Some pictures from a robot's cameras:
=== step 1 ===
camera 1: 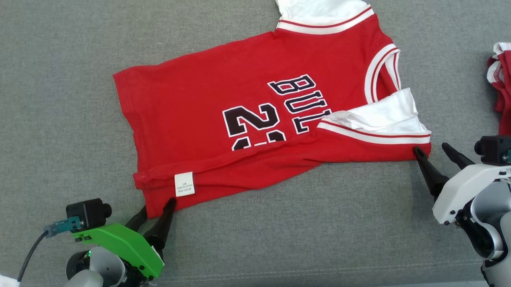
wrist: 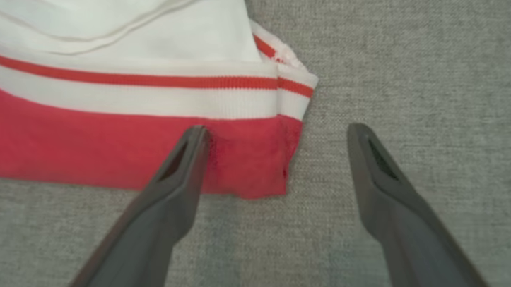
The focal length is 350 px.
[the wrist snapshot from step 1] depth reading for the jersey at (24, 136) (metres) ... 0.128
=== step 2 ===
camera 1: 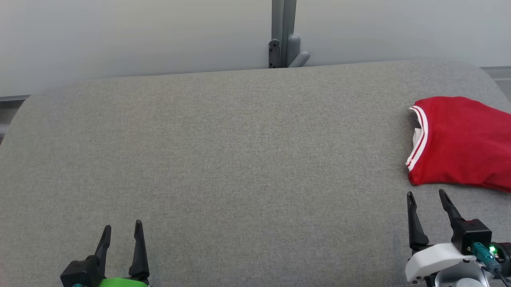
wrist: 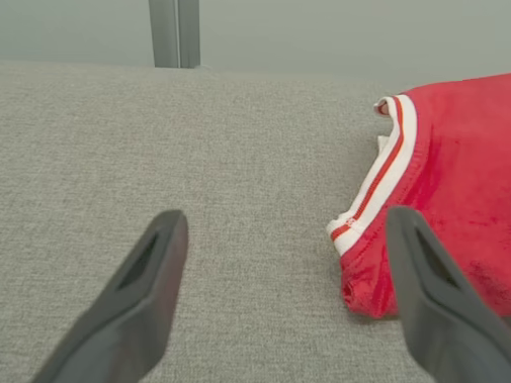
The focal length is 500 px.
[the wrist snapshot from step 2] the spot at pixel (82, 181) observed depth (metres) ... 0.297
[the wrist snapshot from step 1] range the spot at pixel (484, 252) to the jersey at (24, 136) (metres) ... 0.159
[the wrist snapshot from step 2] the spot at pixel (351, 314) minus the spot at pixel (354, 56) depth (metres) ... -0.560
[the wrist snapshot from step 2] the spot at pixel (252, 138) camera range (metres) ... 0.350
